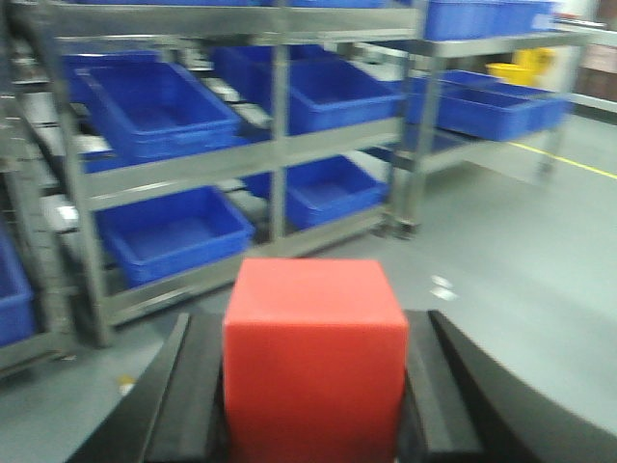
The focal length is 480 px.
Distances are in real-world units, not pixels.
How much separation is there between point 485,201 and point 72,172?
2.072 metres

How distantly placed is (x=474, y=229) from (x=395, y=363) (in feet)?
7.580

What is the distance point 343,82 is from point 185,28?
3.215 ft

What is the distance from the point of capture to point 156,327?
154.0 centimetres

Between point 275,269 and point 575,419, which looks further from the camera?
point 275,269

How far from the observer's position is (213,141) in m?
1.395

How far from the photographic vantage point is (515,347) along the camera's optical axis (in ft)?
5.169

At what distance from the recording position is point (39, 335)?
1.286 metres

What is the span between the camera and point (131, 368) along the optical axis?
1.391 metres

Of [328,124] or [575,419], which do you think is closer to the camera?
[575,419]

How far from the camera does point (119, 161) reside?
4.288 ft

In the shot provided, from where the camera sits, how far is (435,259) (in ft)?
6.611

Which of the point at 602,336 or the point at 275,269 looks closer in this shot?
the point at 275,269

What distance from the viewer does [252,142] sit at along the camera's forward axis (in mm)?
1517

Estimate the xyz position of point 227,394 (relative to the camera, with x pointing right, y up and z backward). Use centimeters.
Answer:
(-1.5, -3.3, -8.8)

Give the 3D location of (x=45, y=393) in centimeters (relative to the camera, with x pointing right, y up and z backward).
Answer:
(-71.1, -48.2, -130.5)

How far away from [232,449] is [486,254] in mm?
2138

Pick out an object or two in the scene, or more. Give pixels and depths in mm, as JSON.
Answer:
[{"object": "red block", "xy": [313, 352], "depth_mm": 86}]
